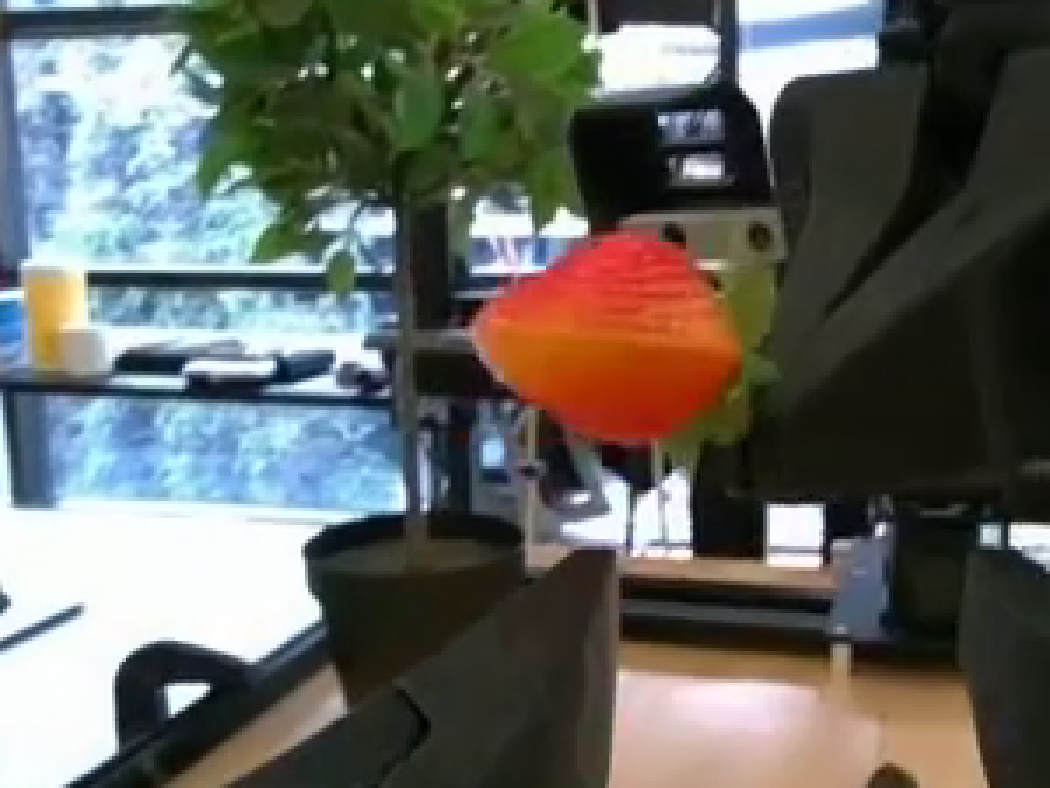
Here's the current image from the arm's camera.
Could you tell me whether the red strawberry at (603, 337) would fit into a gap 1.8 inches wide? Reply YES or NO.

YES.

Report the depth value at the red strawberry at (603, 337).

Around 4.2 inches.

